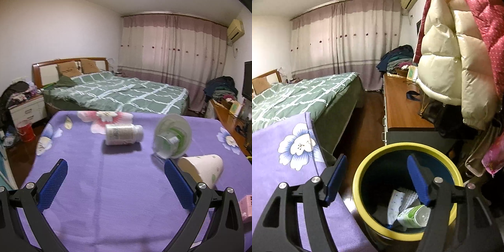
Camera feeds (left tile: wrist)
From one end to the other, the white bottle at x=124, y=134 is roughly 3.3 inches.
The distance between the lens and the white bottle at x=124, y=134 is 9.9 inches.
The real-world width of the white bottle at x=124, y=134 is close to 1.8 inches.
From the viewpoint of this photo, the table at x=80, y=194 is 6.4 inches away.
